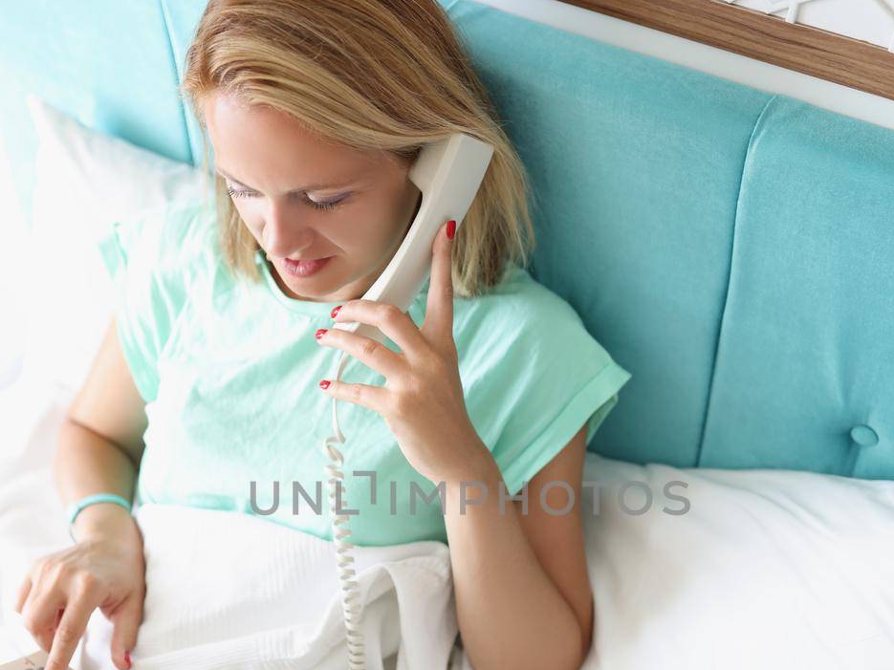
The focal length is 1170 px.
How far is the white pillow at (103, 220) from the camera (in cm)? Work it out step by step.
Opposite edges: (53, 106), (53, 385)
Physical size ≈ 34.5 cm
Size in pixels = 385 - 106 = 279 px
Depth = focal length · physical size / size in pixels = 1170 · 34.5 / 279 = 144.7 cm
